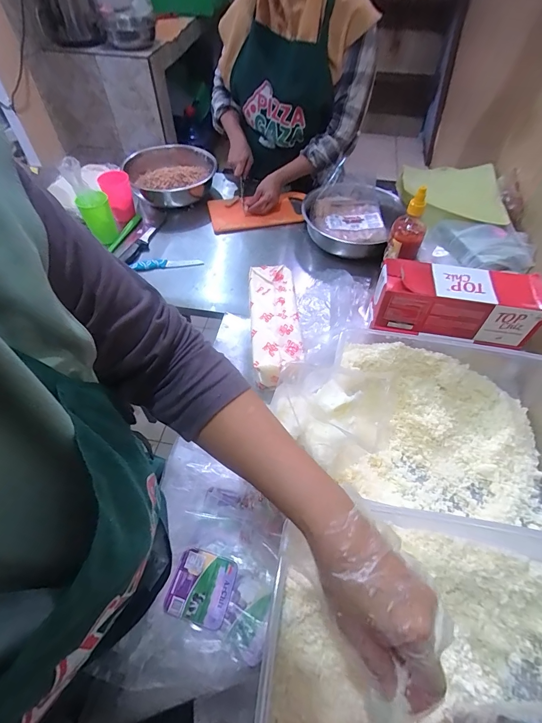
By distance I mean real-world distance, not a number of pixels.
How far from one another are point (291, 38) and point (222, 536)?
3.580ft

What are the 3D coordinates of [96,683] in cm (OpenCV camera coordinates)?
(-19.5, 36.0, 39.7)

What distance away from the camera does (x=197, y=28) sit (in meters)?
1.96

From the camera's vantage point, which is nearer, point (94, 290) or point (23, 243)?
point (23, 243)

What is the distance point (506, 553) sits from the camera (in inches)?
15.58

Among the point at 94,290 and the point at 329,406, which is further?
the point at 329,406

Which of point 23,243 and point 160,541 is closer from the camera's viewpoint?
point 23,243

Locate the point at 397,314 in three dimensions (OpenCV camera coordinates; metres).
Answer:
(0.222, -0.084, 0.626)

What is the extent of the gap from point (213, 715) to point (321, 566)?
0.30m

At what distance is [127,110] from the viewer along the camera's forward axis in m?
1.66

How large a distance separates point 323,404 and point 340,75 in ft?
2.85

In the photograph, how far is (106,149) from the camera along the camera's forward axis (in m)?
1.82

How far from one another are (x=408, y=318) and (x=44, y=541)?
591 millimetres

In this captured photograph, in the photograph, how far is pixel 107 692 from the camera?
1.308 feet

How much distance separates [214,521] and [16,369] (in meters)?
0.42

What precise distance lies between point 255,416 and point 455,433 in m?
0.43

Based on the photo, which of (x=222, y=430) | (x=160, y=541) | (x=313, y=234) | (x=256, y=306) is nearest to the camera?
(x=222, y=430)

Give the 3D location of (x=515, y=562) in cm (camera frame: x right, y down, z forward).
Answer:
(27.2, 22.5, 39.5)

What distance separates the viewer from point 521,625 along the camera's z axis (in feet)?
1.29

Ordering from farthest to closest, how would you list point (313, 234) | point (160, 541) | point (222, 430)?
point (313, 234)
point (160, 541)
point (222, 430)

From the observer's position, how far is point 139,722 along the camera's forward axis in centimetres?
39.9

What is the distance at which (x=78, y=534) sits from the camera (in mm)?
240

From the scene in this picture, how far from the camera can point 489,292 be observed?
58.3 centimetres
